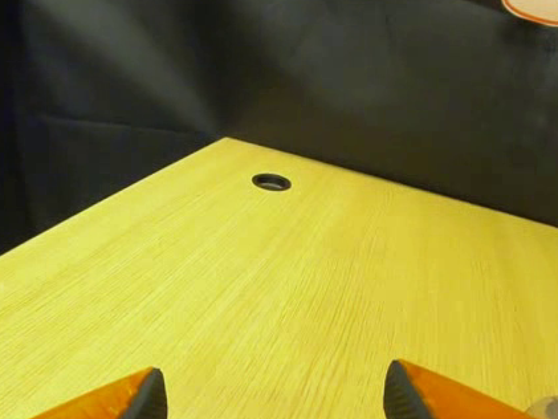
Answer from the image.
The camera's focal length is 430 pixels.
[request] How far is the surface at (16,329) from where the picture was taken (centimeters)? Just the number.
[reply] 26.9
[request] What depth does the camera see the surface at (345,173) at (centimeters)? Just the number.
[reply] 67.6
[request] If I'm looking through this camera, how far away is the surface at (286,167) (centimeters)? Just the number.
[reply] 66.2
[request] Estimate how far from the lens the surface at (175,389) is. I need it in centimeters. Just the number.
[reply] 26.1
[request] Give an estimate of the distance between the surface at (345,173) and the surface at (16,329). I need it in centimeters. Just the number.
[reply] 53.8
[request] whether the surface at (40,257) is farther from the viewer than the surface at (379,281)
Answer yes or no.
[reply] No
